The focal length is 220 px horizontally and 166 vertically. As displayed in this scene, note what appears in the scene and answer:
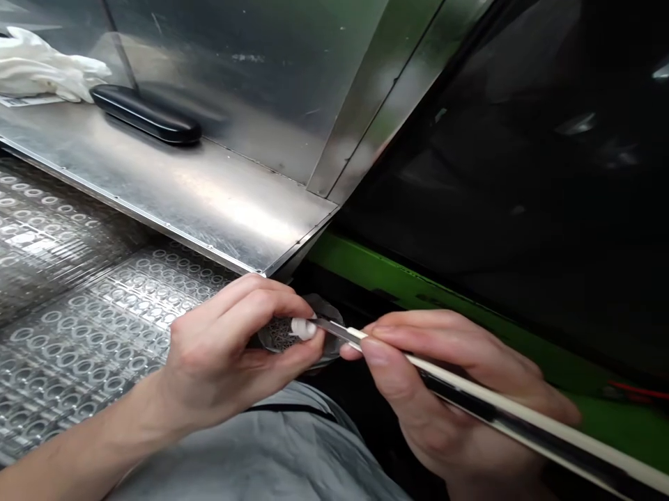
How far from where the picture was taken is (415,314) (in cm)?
12.4

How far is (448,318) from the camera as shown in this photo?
11.9cm

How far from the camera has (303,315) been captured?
0.437ft

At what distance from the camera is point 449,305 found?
61.4cm

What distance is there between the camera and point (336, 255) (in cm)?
61.6

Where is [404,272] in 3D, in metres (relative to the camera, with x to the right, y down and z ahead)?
(0.168, 0.072, 0.550)

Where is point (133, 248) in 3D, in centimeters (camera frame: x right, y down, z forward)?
(-47.7, -0.6, 47.1)

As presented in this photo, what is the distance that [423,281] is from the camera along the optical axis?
55.0 cm

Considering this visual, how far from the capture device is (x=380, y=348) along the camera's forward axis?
10.9 cm

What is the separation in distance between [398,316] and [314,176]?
20.8 centimetres

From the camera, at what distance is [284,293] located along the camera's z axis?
0.394ft

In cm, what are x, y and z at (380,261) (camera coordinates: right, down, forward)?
(11.0, 3.5, 54.6)

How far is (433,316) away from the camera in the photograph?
0.397ft
